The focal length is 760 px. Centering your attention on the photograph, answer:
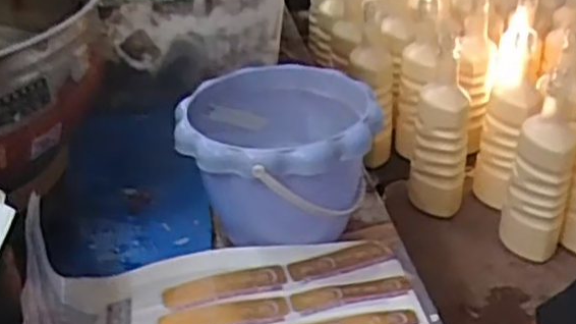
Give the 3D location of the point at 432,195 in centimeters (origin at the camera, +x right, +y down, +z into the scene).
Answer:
(22.3, 5.1, 116.8)

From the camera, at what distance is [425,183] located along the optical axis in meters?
1.17

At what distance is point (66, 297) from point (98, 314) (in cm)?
2.6

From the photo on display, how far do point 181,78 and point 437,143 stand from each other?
419mm

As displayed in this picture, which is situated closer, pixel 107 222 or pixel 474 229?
pixel 107 222

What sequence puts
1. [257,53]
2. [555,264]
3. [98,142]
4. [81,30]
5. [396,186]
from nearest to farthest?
[81,30]
[98,142]
[257,53]
[555,264]
[396,186]

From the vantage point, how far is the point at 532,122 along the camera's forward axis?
981 millimetres

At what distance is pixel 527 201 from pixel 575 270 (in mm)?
121

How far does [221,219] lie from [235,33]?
260mm

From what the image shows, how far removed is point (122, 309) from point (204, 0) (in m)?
0.35

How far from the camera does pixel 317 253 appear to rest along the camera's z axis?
1.942 ft

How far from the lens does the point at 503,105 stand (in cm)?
110.9

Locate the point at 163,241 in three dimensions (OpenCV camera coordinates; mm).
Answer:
(-102, 66, 626)

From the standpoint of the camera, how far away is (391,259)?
0.59 m

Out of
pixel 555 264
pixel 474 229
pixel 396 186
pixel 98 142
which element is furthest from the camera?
pixel 396 186

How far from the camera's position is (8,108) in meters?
0.47

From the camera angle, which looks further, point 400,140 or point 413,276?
point 400,140

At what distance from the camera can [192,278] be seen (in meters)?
0.56

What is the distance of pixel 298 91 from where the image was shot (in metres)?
0.64

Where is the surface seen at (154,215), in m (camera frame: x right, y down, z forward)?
(-0.116, 0.047, 0.661)

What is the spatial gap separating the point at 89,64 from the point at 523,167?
2.137ft

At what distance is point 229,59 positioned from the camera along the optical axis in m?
0.84

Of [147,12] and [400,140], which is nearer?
[147,12]
